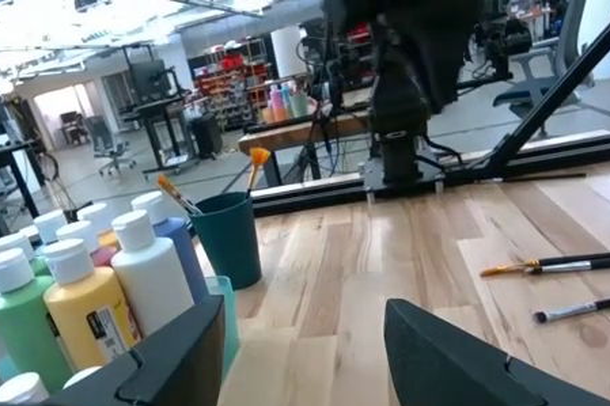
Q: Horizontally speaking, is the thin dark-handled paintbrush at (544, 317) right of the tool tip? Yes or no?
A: yes
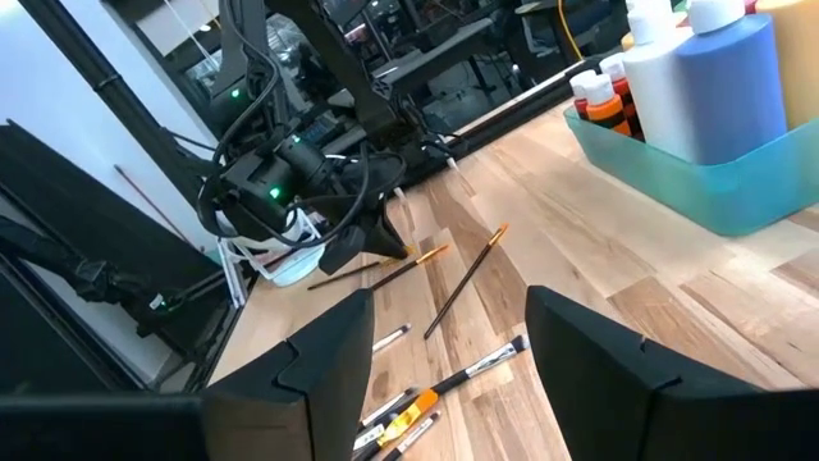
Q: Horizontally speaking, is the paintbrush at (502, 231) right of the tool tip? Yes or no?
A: yes
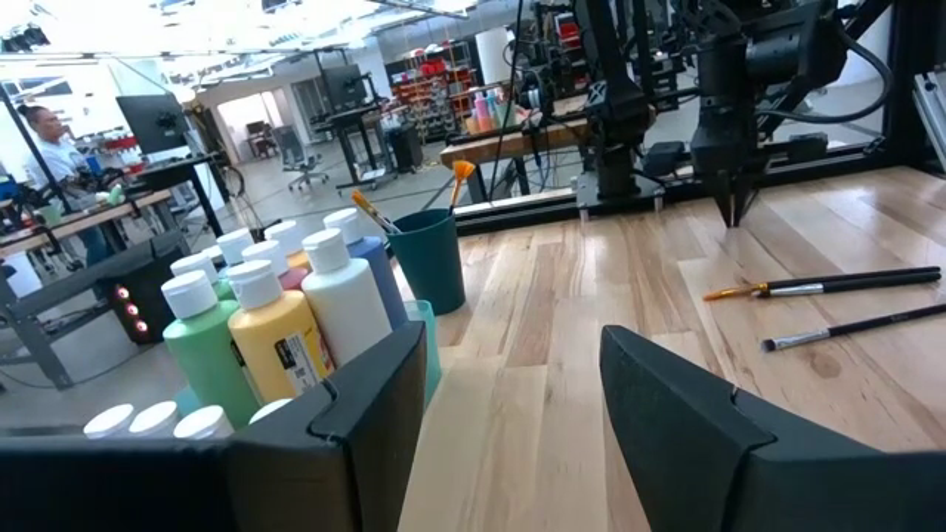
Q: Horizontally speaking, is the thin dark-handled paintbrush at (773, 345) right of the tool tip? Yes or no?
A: yes
